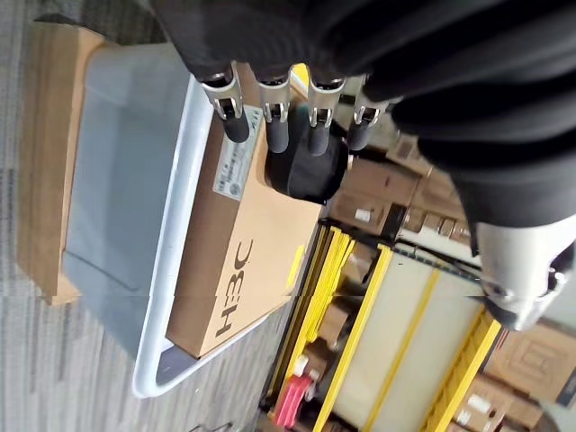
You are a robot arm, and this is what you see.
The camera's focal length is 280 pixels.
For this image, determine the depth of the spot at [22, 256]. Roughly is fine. 0.56 m
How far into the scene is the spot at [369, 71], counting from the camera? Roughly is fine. 0.08 m
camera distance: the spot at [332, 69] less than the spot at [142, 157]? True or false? true
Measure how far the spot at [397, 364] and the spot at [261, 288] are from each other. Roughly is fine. 2.13 m
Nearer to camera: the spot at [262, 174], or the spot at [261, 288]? the spot at [262, 174]
